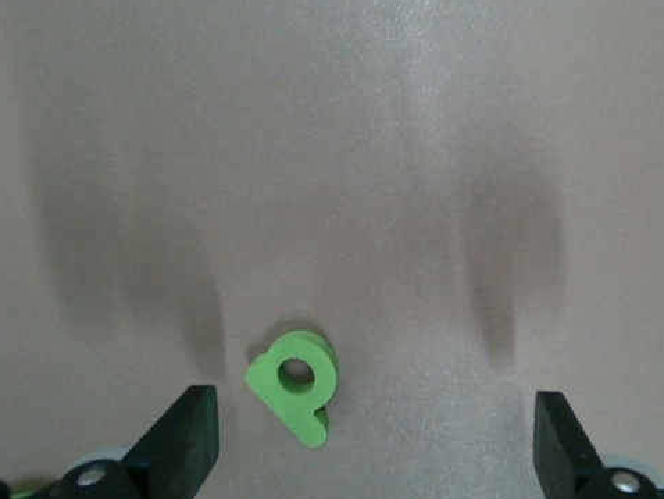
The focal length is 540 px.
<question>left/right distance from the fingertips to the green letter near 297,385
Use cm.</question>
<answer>2.5 cm left</answer>
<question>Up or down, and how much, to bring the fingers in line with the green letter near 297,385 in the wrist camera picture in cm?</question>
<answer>0.8 cm up</answer>
